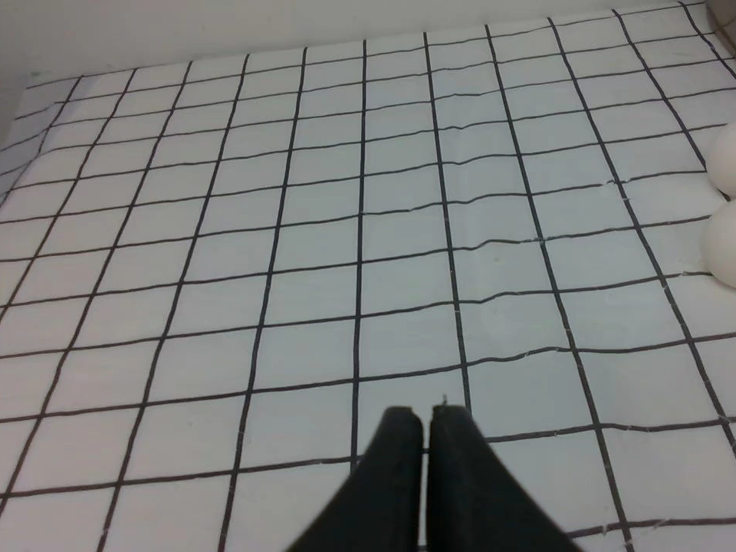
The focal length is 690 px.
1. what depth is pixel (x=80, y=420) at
~292 mm.
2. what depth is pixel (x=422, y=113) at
~431 mm.
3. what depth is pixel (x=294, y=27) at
~518 mm.
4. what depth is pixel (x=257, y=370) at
~296 mm.
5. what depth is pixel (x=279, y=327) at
~313 mm.
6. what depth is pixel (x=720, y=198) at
~323 mm.
